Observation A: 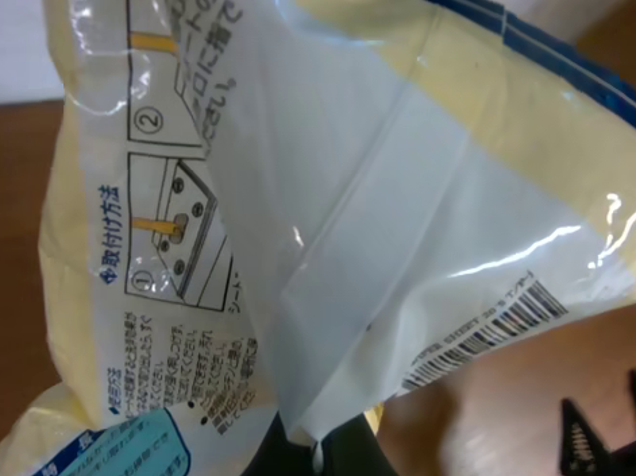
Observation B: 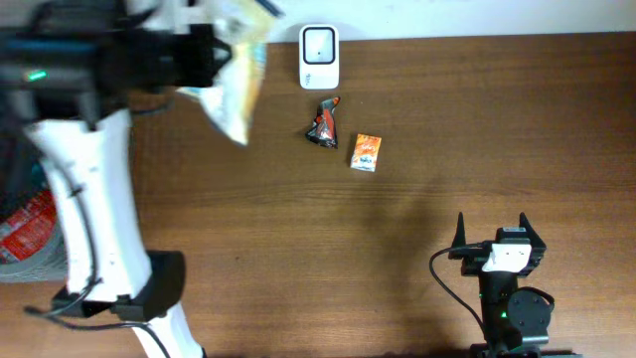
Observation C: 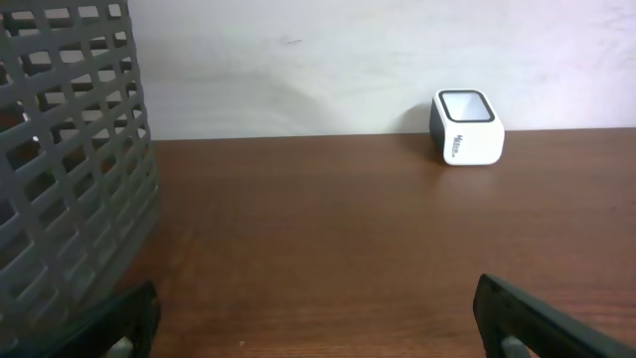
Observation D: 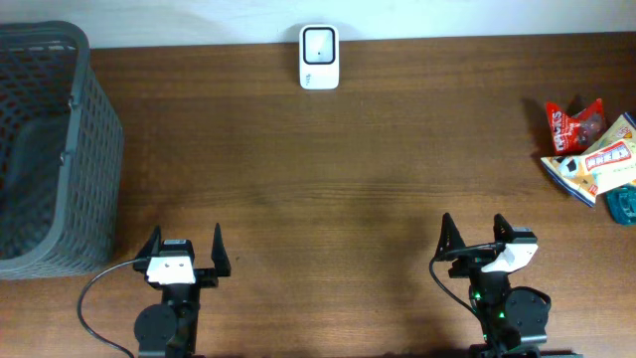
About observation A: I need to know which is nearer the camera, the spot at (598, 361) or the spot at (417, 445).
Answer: Comparing the spot at (598, 361) and the spot at (417, 445), the smaller distance from the camera belongs to the spot at (417, 445).
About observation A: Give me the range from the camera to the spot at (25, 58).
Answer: Measured from the camera, the spot at (25, 58) is 45 centimeters away.
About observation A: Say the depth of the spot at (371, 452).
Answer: The spot at (371, 452) appears at a camera distance of 6 centimeters.
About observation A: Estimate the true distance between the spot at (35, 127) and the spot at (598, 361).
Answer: Measured point to point, the spot at (35, 127) and the spot at (598, 361) are 87 centimeters apart.
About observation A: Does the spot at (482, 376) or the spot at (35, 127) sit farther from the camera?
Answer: Of the spot at (482, 376) and the spot at (35, 127), the more distant from the viewpoint is the spot at (482, 376).
